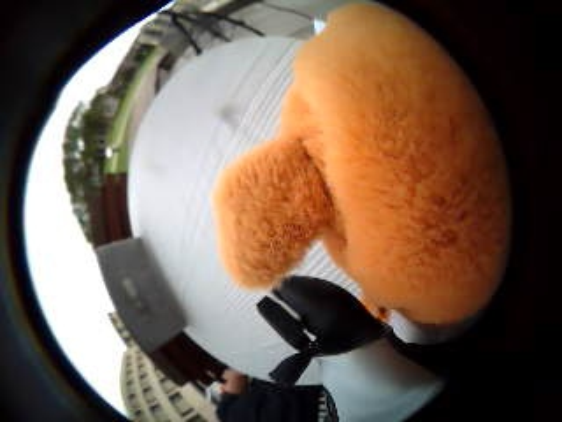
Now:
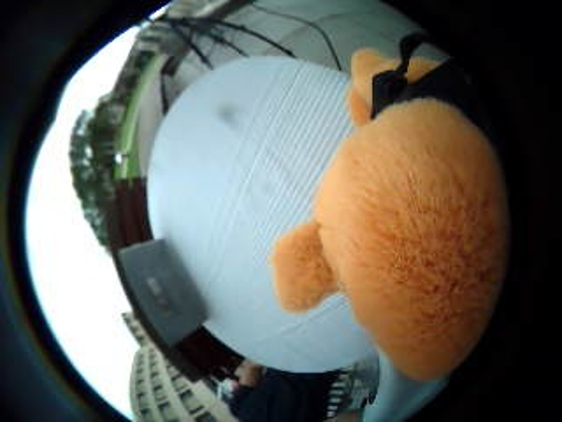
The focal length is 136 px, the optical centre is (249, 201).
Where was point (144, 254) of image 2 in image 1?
[121, 252]
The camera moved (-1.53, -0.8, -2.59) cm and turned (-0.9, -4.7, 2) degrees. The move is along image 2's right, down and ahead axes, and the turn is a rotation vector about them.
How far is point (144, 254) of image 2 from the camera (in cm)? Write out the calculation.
Match in image 1: (121, 252)
Lens distortion: too large to triangulate
Estimated depth ≈ 33.7 cm
